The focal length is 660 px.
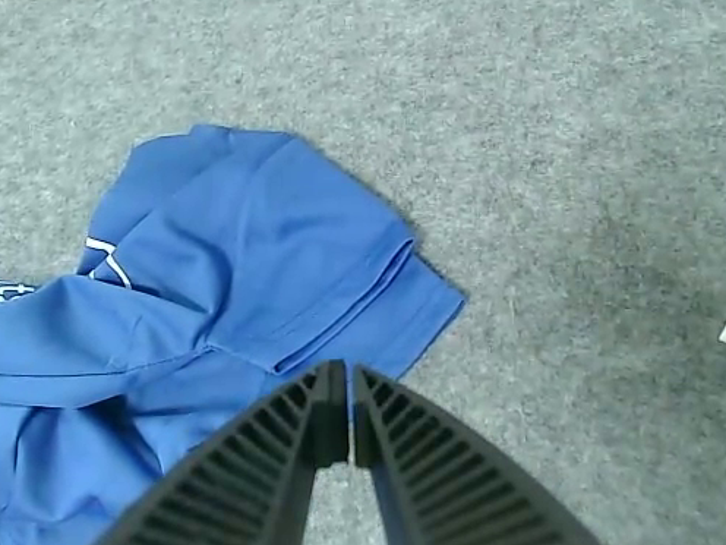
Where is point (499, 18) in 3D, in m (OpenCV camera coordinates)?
(0.081, -0.151, 0.389)

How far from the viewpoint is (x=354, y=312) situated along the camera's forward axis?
0.343 meters

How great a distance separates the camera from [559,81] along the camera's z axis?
1.199 ft

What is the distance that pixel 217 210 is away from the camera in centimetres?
36.6

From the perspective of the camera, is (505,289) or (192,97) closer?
(505,289)

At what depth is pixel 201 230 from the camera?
14.33 inches

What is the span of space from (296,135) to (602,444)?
0.787 feet

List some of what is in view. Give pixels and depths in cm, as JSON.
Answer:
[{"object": "blue shirt", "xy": [212, 293], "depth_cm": 35.3}]

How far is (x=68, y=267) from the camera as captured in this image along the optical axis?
408 millimetres

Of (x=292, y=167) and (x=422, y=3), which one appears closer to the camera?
(x=292, y=167)

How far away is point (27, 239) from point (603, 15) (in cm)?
37.3

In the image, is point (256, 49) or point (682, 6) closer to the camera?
point (682, 6)

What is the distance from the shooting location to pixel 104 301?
13.84 inches

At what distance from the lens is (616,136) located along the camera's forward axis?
0.346 m

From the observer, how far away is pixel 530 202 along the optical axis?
1.138ft

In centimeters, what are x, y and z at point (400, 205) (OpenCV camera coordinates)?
(2.1, -3.7, 36.5)

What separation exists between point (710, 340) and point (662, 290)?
31mm

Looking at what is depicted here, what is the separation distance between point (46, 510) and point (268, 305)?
142 millimetres
